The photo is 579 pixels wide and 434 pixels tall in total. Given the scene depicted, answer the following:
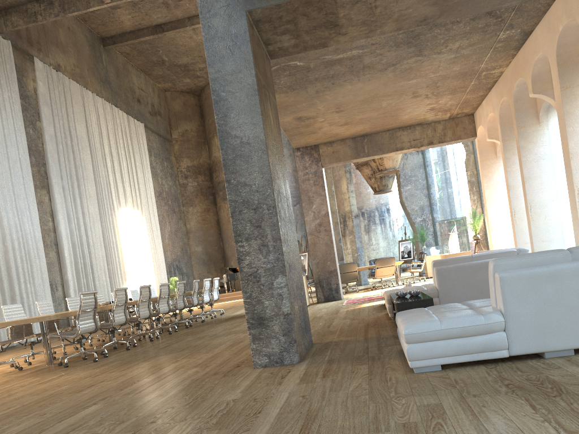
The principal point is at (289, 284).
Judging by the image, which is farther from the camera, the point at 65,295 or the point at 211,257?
the point at 211,257

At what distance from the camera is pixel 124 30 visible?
20.1 meters

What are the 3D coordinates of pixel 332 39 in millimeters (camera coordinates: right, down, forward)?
(461, -2637, 5361)

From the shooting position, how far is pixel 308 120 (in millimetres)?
10053

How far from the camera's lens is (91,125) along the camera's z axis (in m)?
18.2

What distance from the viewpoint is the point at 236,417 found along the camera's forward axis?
3.07m

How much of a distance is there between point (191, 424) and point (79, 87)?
1808 cm

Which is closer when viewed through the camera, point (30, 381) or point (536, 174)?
point (30, 381)

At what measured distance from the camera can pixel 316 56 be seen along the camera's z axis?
712 centimetres

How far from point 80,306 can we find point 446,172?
24.1 m

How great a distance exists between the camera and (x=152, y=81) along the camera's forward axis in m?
25.2

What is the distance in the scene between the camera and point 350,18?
4954 millimetres

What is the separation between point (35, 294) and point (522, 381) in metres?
13.9

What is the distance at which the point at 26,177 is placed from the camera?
14.2 meters

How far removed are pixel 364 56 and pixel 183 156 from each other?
21.2 meters

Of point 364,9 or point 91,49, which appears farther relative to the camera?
point 91,49

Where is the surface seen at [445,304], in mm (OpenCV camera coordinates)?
(1326, 176, 4215)

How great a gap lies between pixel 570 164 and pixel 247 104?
4785 millimetres

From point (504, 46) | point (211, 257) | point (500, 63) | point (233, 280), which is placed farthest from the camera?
point (211, 257)

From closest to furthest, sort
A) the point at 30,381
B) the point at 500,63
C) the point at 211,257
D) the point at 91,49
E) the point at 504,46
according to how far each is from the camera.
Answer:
the point at 30,381
the point at 504,46
the point at 500,63
the point at 91,49
the point at 211,257

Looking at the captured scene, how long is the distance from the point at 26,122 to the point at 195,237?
1282 cm

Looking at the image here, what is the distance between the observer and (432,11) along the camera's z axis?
5060 millimetres

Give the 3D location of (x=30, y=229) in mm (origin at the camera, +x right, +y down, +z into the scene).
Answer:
(-7310, -1539, 14042)
